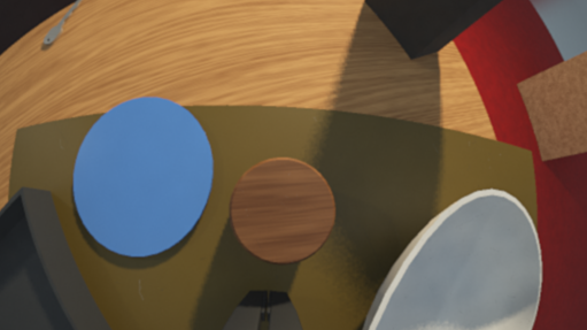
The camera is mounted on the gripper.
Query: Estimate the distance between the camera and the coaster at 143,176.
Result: 11.4 centimetres
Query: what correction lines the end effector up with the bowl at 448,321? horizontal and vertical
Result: right by 12.5 centimetres and down by 4.9 centimetres
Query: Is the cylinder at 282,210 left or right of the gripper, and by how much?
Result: right by 0.8 centimetres
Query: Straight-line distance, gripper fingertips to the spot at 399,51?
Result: 18.9 centimetres
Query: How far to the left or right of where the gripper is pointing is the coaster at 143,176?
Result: left by 6.6 centimetres
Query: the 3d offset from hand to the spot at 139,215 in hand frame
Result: left by 6.7 centimetres, up by 3.7 centimetres and forward by 1.0 centimetres
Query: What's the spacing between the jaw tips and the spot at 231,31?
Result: 15.8 centimetres
